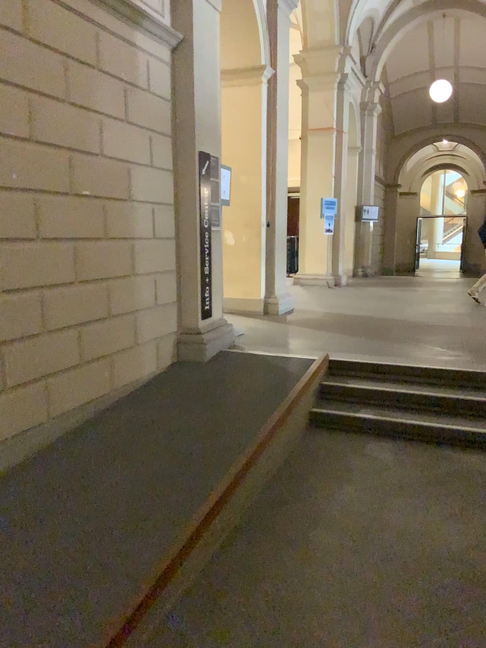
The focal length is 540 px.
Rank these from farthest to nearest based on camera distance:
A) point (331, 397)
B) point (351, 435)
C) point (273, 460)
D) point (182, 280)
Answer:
point (182, 280) > point (331, 397) > point (351, 435) > point (273, 460)

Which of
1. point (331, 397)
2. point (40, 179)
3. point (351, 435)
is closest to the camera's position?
point (40, 179)

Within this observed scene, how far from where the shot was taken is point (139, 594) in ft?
6.63

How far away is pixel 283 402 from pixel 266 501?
0.81 meters

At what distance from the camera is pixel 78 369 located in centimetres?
362

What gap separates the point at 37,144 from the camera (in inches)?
123

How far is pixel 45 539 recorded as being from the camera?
96.7 inches

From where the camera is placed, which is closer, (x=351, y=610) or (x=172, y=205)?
(x=351, y=610)

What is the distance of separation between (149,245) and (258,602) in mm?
2904

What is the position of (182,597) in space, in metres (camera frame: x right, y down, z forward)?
(-0.26, 1.16, 2.27)

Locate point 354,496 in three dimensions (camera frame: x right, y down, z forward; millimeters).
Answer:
(643, 1014, 3145)

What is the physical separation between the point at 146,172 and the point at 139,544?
2.89m

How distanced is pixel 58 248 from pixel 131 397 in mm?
1286

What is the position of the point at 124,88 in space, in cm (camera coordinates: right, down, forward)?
(-87, -170, 393)

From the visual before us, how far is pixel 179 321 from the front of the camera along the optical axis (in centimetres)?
492

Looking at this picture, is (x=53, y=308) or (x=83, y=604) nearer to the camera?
(x=83, y=604)

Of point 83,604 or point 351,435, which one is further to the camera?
point 351,435

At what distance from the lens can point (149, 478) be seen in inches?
115

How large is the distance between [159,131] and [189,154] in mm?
503

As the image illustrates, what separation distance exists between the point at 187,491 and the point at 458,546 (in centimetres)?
137

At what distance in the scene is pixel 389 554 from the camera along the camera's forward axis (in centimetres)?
257

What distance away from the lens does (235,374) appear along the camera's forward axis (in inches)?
177

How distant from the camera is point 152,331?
4.48 m
